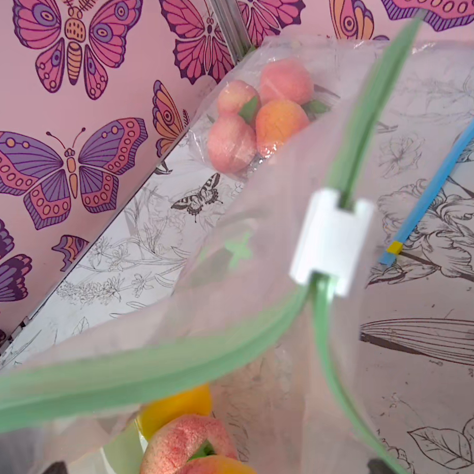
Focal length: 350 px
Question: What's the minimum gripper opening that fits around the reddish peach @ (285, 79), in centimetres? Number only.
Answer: 7

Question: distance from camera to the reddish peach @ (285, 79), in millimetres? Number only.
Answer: 456

